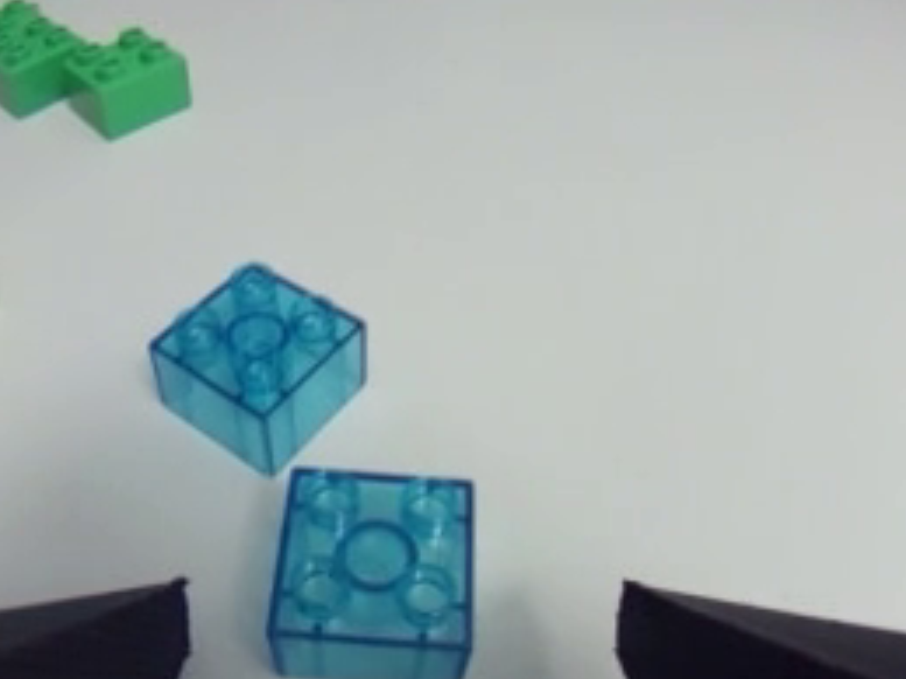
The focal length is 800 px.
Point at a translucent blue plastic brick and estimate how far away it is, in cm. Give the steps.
Position in the image: (369, 617)
Opposite edges: (279, 570), (474, 587)
Size in the image = sqrt((474 - 279)^2 + (587 - 570)^2) = 196 px
Physical size: about 3.1 cm
Distance from the camera = focal length * physical size / size in the image = 800 * 3.1 / 196 = 12.7 cm
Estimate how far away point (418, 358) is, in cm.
17.8
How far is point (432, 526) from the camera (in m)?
0.129
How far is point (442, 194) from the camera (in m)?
0.219
